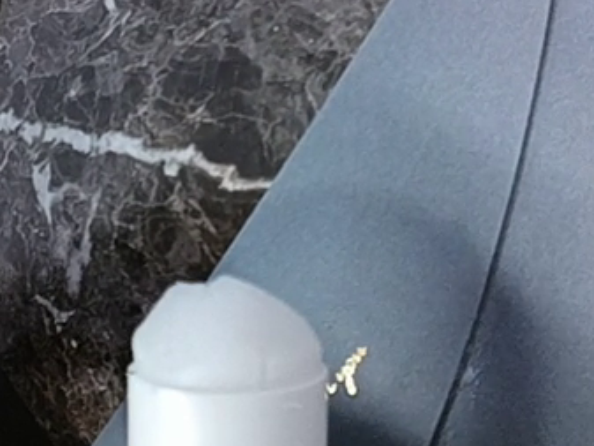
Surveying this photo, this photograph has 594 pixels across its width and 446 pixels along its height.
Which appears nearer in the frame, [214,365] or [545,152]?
[214,365]

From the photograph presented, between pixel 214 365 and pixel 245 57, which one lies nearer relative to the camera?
pixel 214 365

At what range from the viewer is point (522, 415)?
8.5 cm

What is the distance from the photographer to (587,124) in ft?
0.280

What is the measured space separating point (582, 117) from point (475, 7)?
0.027 meters

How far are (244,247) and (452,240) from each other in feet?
0.137

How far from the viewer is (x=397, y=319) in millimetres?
98

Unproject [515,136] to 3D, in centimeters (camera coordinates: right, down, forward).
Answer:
(3.5, -1.3, 9.1)

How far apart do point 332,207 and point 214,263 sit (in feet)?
0.099

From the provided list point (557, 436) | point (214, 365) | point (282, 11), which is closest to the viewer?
point (214, 365)

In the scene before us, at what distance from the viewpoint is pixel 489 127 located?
94 millimetres

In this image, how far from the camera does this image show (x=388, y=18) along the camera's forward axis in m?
0.106

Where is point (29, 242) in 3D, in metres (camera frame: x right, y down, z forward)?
(-0.076, 0.006, 0.160)

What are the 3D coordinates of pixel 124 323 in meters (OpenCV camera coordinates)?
(-0.040, 0.024, 0.135)

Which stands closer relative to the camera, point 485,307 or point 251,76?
point 485,307

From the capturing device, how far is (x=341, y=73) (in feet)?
0.371

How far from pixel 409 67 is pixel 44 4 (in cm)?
13.3

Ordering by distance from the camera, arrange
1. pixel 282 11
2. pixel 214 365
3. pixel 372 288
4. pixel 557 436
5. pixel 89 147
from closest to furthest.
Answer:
pixel 214 365 → pixel 557 436 → pixel 372 288 → pixel 282 11 → pixel 89 147

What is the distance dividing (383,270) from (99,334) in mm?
75

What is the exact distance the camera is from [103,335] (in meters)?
0.138

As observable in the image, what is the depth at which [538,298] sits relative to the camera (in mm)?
86

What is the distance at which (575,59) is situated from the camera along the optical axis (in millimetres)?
87

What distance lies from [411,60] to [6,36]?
153 millimetres
